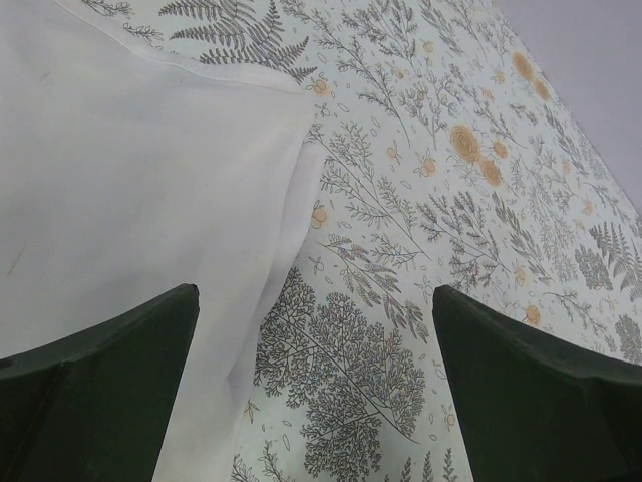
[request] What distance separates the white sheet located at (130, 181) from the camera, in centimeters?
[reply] 19.2 cm
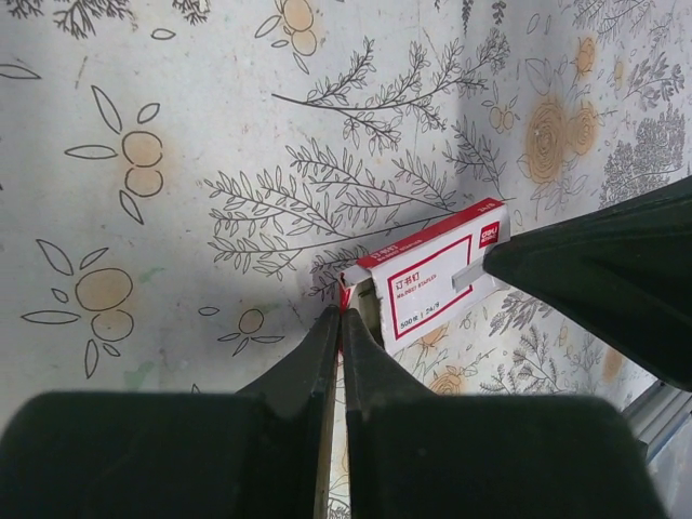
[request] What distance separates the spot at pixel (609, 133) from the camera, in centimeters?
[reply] 26.2 cm
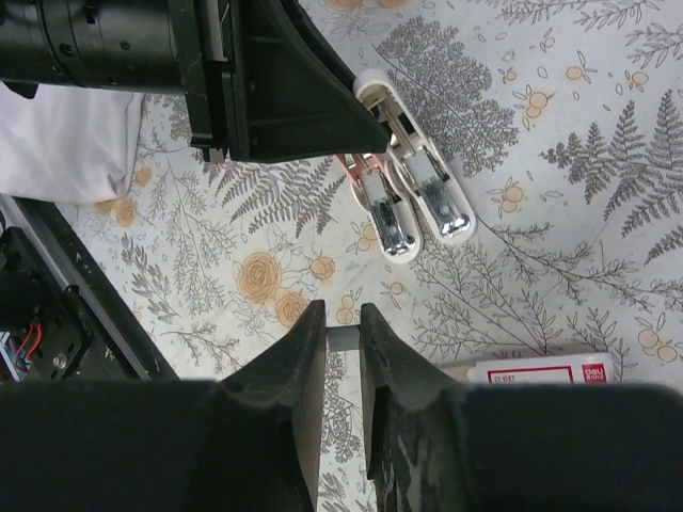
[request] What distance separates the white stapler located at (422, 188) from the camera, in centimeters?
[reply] 25.7 cm
